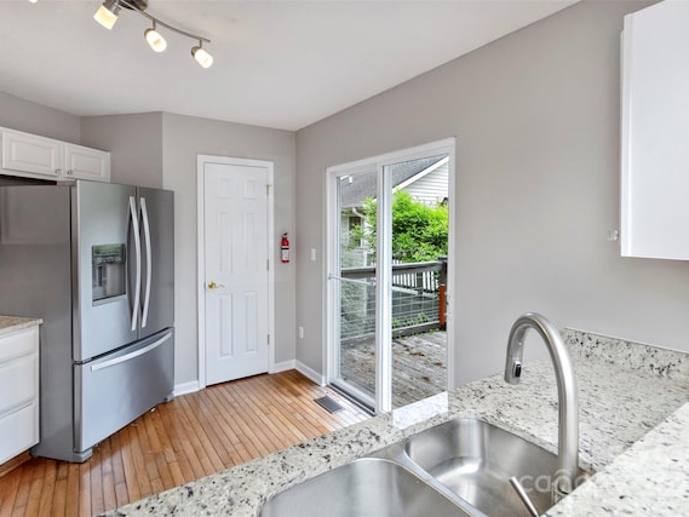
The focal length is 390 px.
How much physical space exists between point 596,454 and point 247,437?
2.38 metres

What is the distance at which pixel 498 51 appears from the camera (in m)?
2.04

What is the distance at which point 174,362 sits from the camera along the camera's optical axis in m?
3.42

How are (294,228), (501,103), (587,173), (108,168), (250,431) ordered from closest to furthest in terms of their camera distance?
(587,173) → (501,103) → (250,431) → (108,168) → (294,228)

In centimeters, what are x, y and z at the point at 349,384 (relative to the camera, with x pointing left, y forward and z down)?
(-4, 352, 114)

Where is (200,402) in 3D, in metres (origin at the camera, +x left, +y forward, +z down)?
(1.22, 3.31, 1.22)

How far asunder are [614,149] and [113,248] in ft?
9.65

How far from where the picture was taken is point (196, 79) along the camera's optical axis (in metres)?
2.63

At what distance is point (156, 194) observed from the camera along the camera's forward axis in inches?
121

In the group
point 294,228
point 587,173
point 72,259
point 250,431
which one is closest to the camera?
point 587,173

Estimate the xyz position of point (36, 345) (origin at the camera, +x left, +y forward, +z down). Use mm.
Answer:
(1973, 2501, 559)

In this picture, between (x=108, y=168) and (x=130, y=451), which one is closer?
(x=130, y=451)

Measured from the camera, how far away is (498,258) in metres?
2.07

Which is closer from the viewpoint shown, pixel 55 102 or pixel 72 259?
pixel 72 259

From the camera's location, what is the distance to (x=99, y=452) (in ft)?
8.49

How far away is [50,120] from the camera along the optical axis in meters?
3.16

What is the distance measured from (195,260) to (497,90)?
2.74 metres

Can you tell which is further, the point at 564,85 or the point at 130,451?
the point at 130,451

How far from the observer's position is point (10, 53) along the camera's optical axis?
224cm

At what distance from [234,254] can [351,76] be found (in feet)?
6.36

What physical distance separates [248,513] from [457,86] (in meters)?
2.30

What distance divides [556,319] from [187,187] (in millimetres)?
3020

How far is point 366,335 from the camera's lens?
10.7 ft
